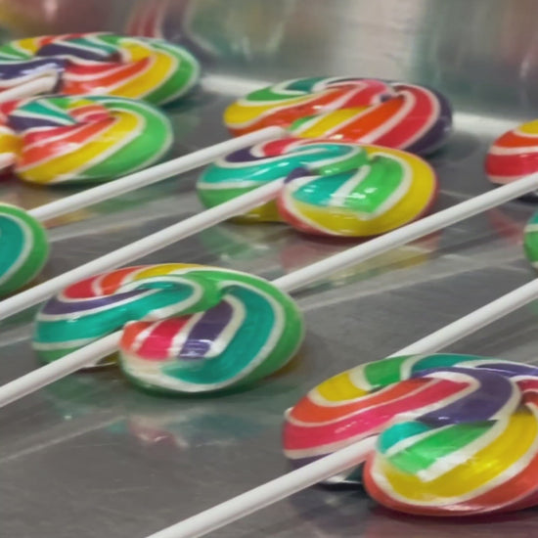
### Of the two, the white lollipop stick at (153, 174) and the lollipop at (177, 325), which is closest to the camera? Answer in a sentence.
Between the white lollipop stick at (153, 174) and the lollipop at (177, 325), the lens is nearest to the lollipop.

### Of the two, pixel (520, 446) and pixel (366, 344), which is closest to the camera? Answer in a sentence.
Between pixel (520, 446) and pixel (366, 344), the lens is nearest to pixel (520, 446).

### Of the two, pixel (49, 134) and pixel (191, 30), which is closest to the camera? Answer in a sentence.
Between pixel (49, 134) and pixel (191, 30), the lens is nearest to pixel (49, 134).

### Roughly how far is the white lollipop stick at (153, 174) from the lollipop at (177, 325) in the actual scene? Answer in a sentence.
The direct distance between the white lollipop stick at (153, 174) and the lollipop at (177, 325) works out to 12.2 centimeters.

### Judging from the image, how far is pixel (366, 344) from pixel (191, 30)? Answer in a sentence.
The distance of pixel (366, 344) from pixel (191, 30) is about 26.3 centimeters.

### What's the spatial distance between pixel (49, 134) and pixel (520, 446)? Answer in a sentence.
The vector from pixel (49, 134) to pixel (520, 446) has a length of 23.7 centimeters.

